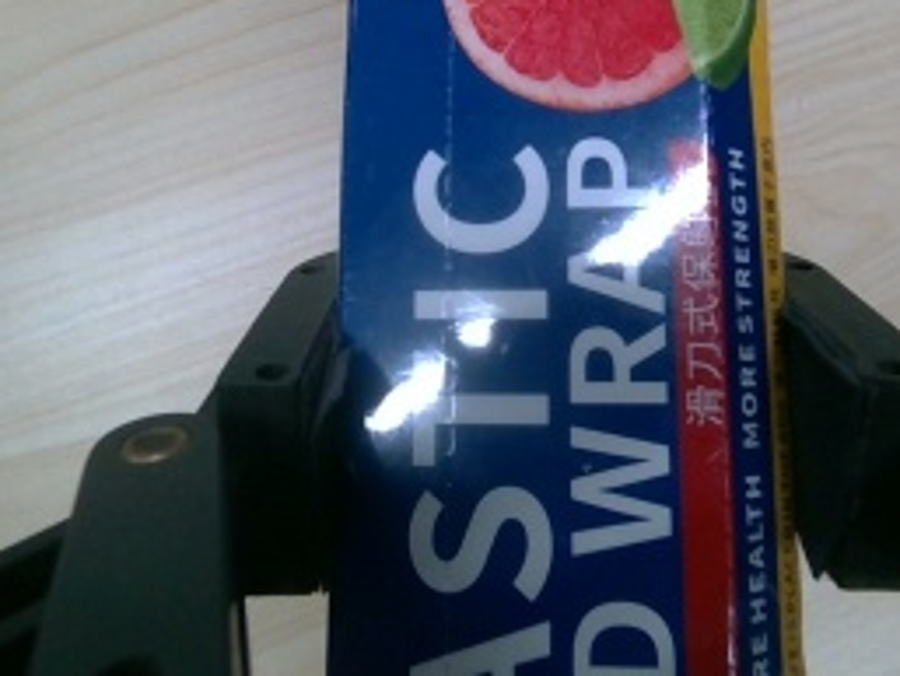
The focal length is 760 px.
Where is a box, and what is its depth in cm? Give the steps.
Position in the image: (565, 544)
Edges: (344, 255), (779, 255)
Span in pixels = 779 - 344 = 435 px
Real span ~ 4.8 cm
Depth = focal length * real span / span in pixels = 760 * 4.8 / 435 = 8.4 cm
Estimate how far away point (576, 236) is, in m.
0.08
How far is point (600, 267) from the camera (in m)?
0.08
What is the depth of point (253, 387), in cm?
7.0
